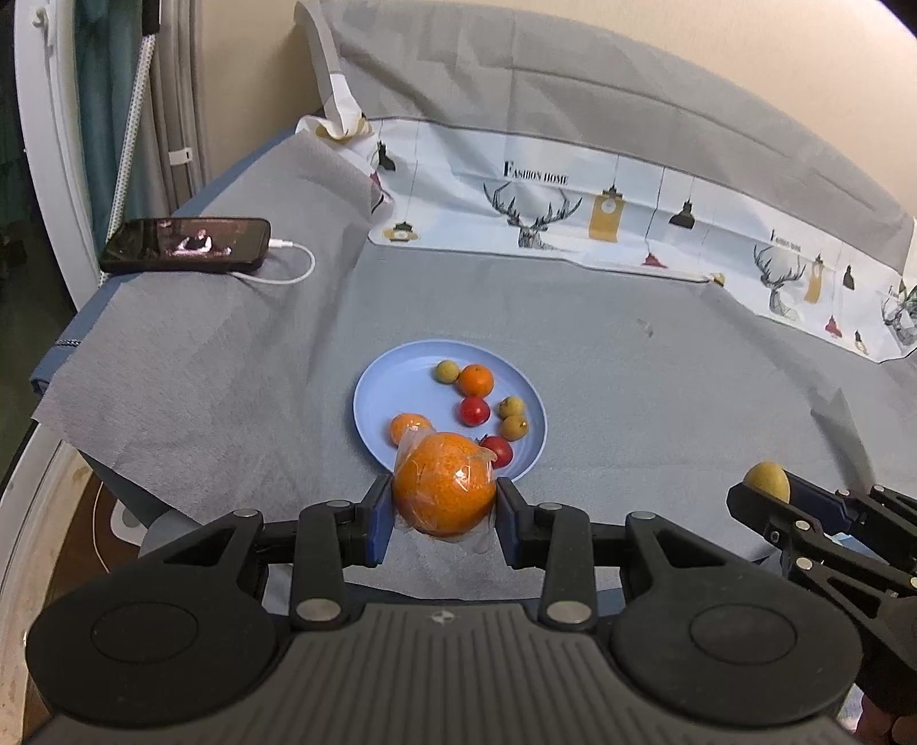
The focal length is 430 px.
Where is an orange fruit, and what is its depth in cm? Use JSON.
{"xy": [444, 490], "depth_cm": 12.6}
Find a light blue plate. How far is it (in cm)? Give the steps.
Position in the image: (399, 381)
Endpoints: (354, 400), (545, 414)
Apparent span = sqrt((545 - 354)**2 + (414 - 400)**2) = 192 px
Actual span ~ 20.0 cm
Distance from the camera = focal length * actual span / apparent span = 430 * 20.0 / 192 = 44.8 cm
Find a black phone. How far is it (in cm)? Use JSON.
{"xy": [160, 244], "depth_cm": 30.3}
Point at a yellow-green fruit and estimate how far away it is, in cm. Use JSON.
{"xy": [765, 477], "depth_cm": 15.7}
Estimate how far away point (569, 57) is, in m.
0.570
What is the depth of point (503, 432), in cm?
43.4
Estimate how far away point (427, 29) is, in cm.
55.5
